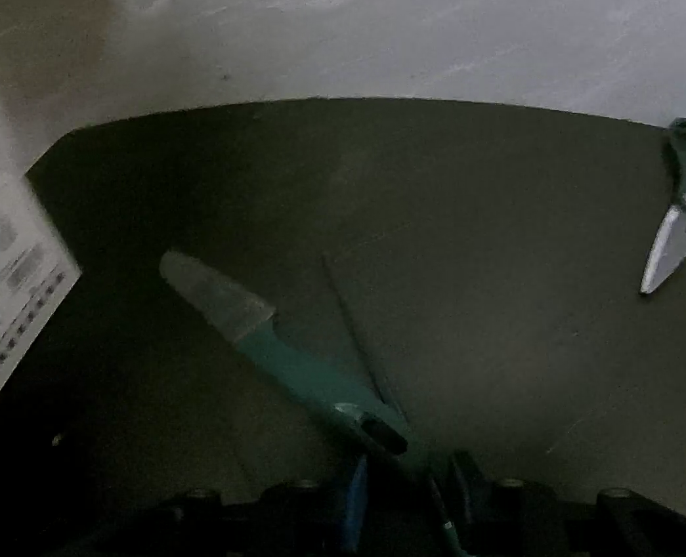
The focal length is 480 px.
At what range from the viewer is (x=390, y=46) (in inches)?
13.26

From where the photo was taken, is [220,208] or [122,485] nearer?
[122,485]

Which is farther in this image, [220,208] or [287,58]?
[287,58]

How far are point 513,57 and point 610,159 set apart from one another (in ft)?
0.34

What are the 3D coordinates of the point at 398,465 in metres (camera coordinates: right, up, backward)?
(0.017, -0.061, -0.150)

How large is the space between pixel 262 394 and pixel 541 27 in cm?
29.6

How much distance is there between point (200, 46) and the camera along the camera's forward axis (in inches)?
14.60

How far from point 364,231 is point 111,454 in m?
0.17

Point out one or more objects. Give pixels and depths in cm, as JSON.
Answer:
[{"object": "green-handled knife", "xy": [295, 355], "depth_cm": 21.2}, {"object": "dark table", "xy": [532, 297], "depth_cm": 21.3}]

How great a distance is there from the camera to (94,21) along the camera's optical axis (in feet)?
1.19

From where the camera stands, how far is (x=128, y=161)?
37.1 cm

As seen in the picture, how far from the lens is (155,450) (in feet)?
0.63

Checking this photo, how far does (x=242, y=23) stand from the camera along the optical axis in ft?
1.14

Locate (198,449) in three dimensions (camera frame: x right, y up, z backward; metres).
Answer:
(-0.062, -0.069, -0.189)

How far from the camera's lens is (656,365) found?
177mm

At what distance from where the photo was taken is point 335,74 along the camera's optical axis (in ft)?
1.20

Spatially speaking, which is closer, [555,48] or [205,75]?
[555,48]

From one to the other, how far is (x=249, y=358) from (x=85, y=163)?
0.30m
